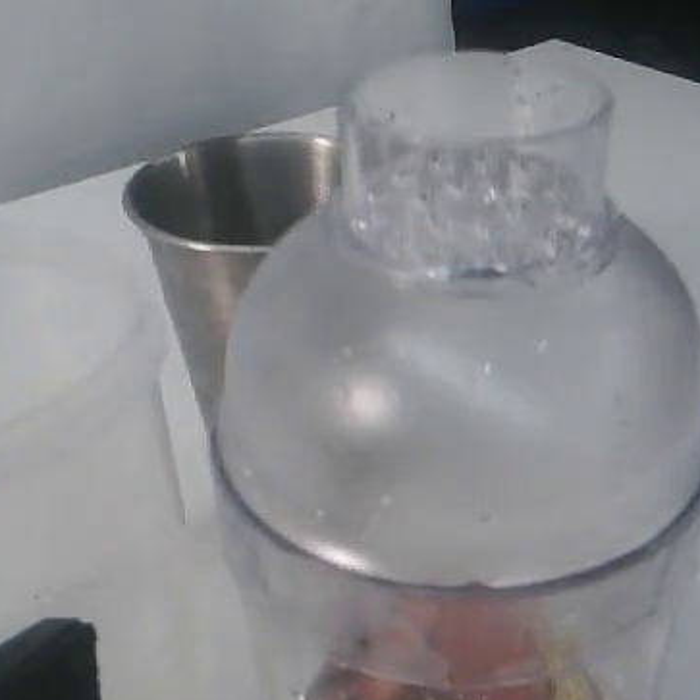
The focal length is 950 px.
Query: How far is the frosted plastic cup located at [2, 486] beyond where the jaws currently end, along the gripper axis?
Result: Roughly 7.6 cm.
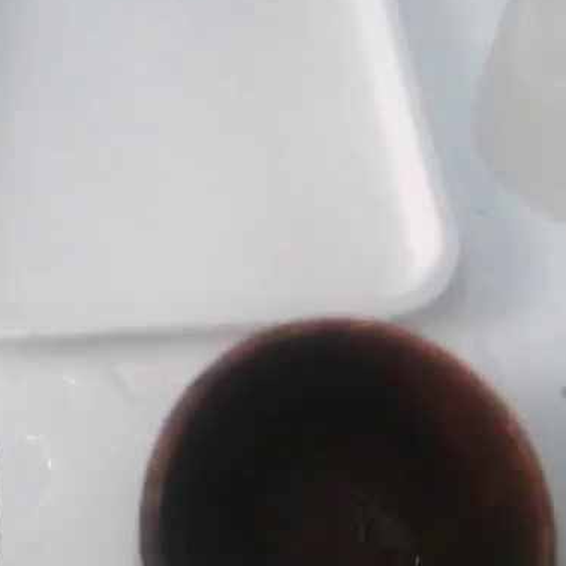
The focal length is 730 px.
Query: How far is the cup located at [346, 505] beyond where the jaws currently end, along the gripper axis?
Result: Roughly 4.7 cm.
